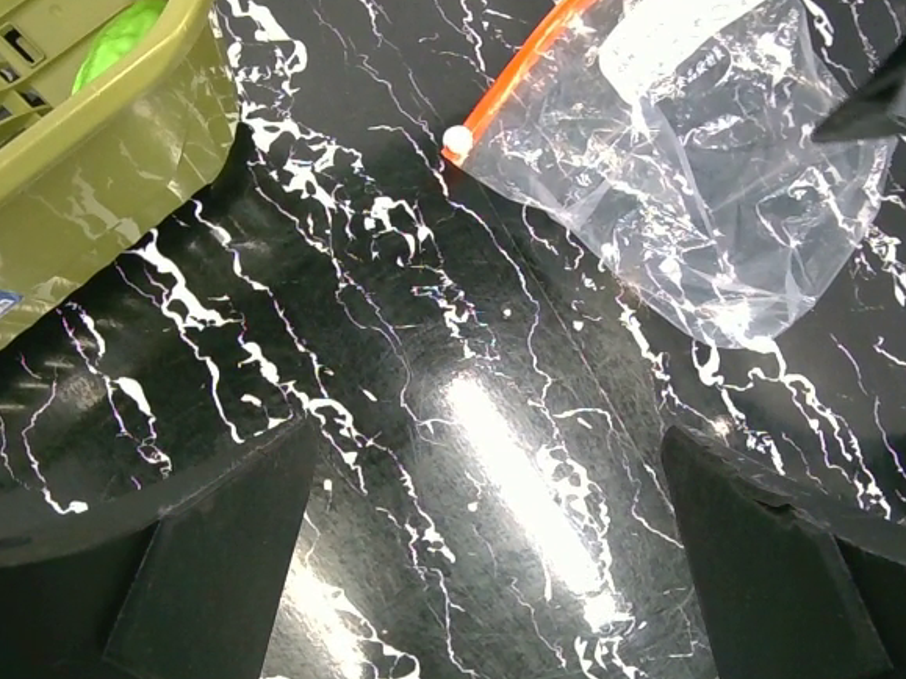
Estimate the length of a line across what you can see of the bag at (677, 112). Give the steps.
Actual span ~ 28.2 cm
Endpoints: (548, 17), (856, 245)
Span in the image = sqrt((856 - 548)**2 + (245 - 17)**2) = 383 px
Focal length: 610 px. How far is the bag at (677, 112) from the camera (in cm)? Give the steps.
Depth = focal length * actual span / span in the image = 610 * 28.2 / 383 = 44.9 cm
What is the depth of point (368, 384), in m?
0.377
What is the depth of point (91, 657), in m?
0.068
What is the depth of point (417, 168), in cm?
39.1
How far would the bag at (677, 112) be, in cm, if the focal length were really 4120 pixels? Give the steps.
Depth = focal length * actual span / span in the image = 4120 * 28.2 / 383 = 303.4 cm
